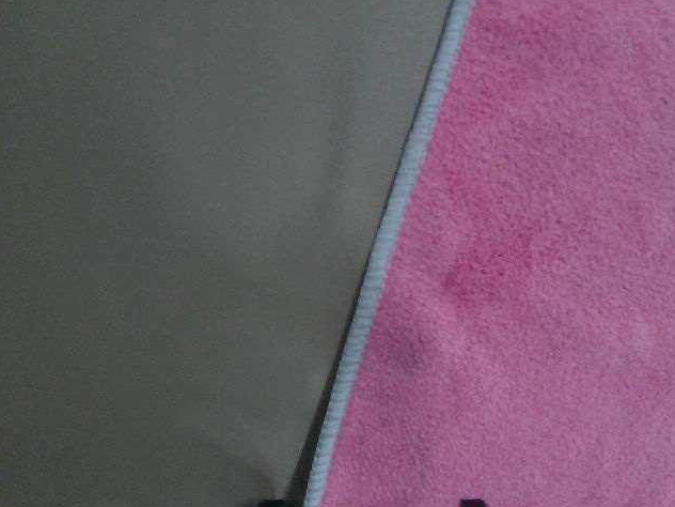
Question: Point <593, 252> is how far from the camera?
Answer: The depth is 7.0 in.

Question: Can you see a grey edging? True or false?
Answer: true

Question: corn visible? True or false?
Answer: false

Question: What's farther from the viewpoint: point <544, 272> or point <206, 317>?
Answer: Point <544, 272>, it's more distant.

